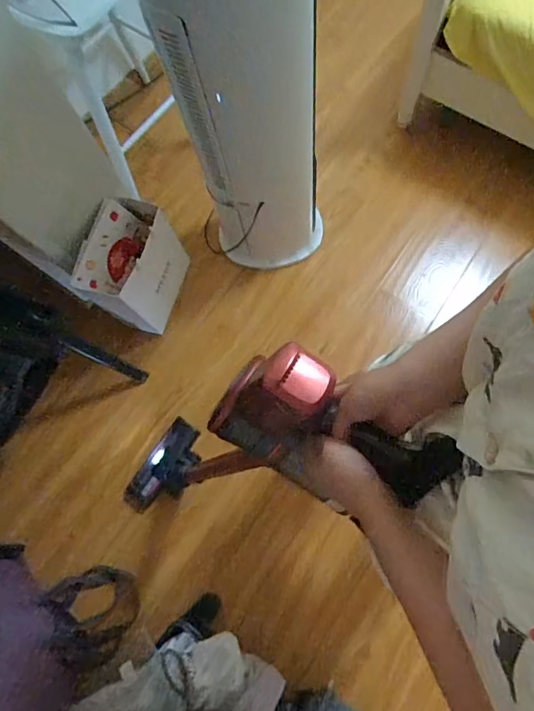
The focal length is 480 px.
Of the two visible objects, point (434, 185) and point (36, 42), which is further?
point (434, 185)

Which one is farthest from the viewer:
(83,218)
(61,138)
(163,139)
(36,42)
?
(163,139)

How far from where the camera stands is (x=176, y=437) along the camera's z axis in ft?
4.51

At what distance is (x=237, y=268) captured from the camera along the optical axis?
1.44 metres

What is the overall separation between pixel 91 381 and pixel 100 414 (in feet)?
0.31

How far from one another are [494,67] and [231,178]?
0.65m

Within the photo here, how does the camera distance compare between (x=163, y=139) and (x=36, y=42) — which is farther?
(x=163, y=139)

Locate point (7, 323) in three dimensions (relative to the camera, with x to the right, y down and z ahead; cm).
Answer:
(-65.9, -9.4, 130.1)

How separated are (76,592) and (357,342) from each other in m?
0.97

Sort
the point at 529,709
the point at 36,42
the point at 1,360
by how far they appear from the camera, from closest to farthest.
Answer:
the point at 529,709
the point at 36,42
the point at 1,360

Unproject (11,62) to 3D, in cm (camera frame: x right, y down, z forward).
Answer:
(-50.1, -58.0, 92.5)

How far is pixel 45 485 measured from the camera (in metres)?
1.39

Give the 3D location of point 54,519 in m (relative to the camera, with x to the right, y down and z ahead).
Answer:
(-0.540, 0.408, 1.377)

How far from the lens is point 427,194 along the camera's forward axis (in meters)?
1.36

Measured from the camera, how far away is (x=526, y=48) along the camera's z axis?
2.946 ft

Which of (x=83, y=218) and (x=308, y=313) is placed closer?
(x=83, y=218)

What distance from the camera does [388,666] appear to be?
1.26 metres

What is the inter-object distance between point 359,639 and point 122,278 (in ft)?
3.55

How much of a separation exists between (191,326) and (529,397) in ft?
4.06

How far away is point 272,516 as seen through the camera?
137.9 centimetres

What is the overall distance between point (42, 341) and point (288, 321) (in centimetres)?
66.6

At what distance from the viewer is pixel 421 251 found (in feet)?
4.55

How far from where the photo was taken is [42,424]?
139.8 centimetres
